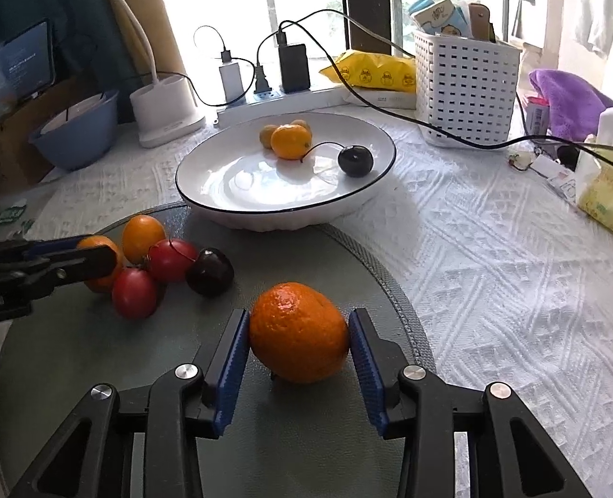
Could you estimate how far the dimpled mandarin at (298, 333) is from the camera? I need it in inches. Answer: approximately 4.0 in
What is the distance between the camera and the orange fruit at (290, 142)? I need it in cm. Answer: approximately 24.2 cm
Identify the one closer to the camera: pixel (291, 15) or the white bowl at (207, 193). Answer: the white bowl at (207, 193)
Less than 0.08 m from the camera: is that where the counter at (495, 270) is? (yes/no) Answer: no
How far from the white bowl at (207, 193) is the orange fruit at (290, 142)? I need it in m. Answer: approximately 0.083 m
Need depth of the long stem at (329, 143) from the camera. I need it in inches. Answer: approximately 10.5 in
